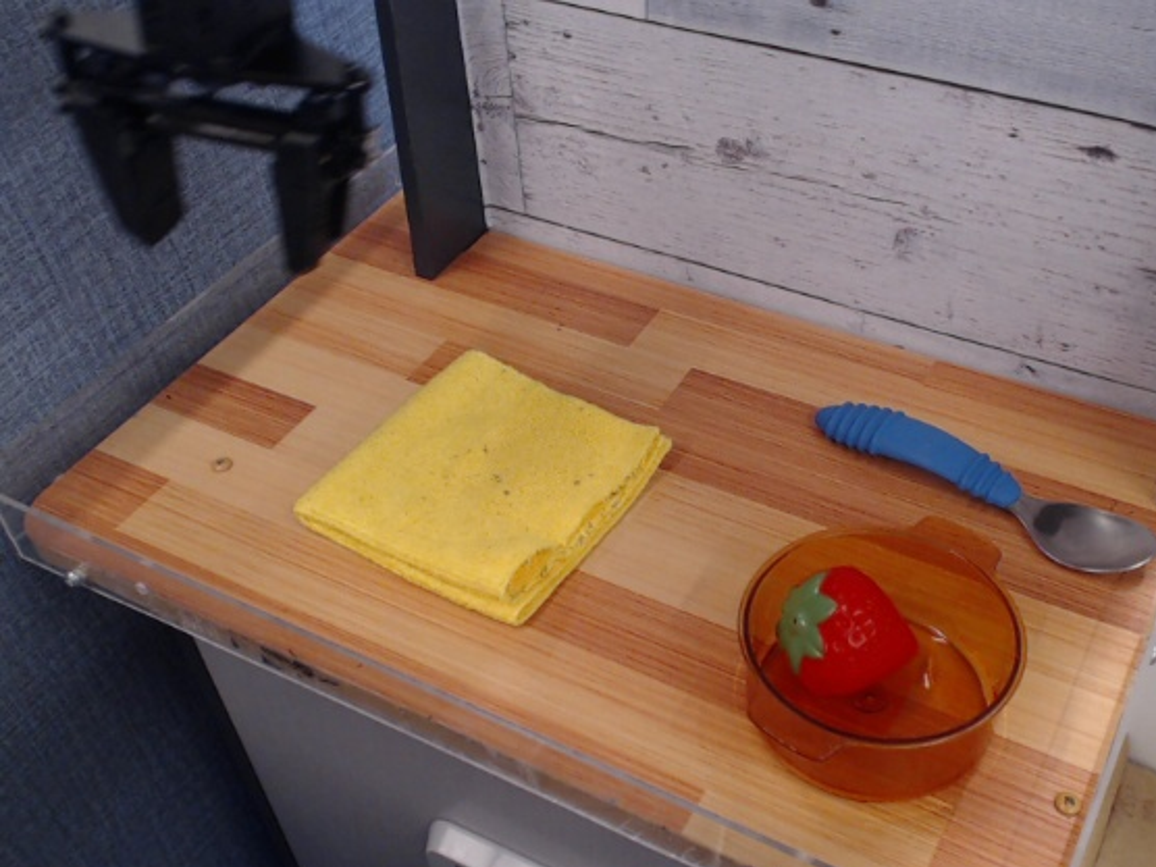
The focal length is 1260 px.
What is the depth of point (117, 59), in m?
0.371
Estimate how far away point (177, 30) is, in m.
0.359
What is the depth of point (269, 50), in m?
0.378
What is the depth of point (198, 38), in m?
0.360
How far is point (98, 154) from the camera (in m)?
0.390
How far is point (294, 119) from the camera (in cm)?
38.5
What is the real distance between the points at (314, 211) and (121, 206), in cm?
6.7
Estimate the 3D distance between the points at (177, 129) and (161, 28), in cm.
3.6
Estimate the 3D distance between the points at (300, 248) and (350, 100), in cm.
5.2
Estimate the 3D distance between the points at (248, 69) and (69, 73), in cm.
6.3
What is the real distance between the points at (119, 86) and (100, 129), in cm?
1.5
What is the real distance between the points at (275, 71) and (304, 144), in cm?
2.2
